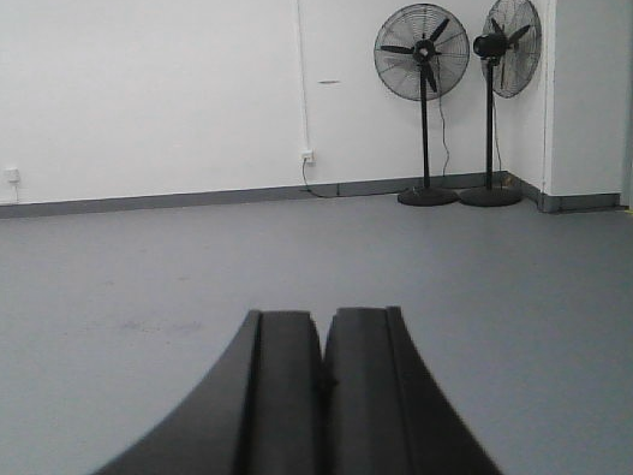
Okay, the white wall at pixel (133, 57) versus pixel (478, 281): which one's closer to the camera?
pixel (478, 281)
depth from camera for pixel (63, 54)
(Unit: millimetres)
3905
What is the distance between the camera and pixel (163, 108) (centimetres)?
399.6
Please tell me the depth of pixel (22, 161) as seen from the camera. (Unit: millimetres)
4148
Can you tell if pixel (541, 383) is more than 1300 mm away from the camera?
yep
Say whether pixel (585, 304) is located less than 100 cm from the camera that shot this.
nope
